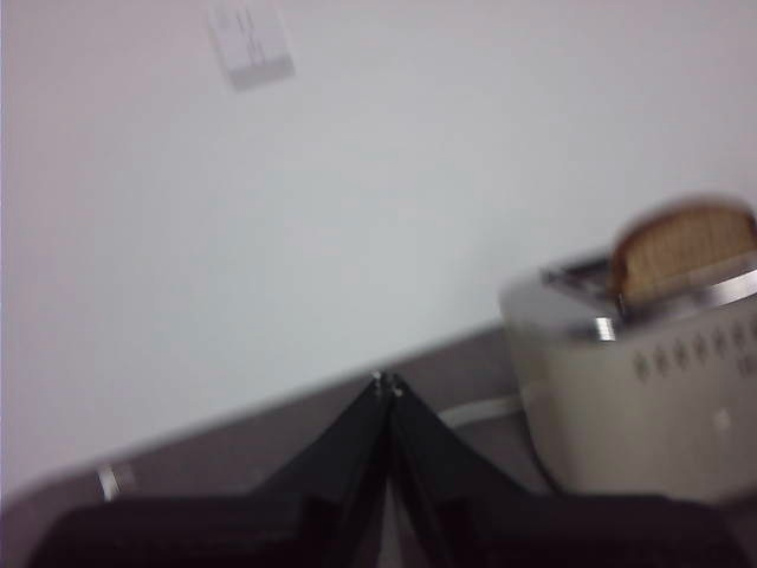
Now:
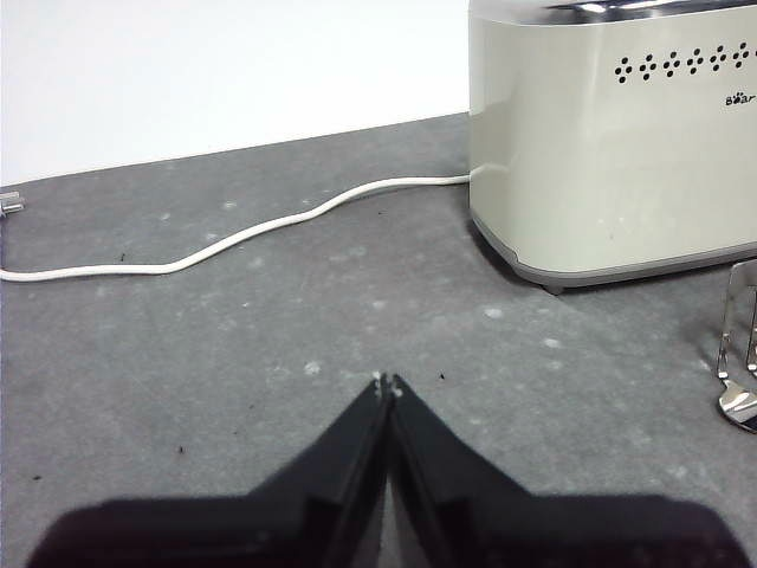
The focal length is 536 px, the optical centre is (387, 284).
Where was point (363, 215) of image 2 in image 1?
hidden
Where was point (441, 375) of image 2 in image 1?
out of view
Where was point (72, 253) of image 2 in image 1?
hidden
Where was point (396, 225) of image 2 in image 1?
hidden
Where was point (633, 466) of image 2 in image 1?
out of view
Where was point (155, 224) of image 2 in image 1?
hidden
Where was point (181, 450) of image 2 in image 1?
out of view
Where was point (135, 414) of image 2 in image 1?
out of view
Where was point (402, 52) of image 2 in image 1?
[442, 281]
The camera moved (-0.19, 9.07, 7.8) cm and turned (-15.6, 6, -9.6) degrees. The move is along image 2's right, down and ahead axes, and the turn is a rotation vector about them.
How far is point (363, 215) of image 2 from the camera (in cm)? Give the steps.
Same point in image 1: hidden, so can't triangulate
Depth by eye: about 50.1 cm
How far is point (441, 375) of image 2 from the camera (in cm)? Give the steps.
Same point in image 1: out of view, so can't triangulate
Depth by eye: about 31.0 cm
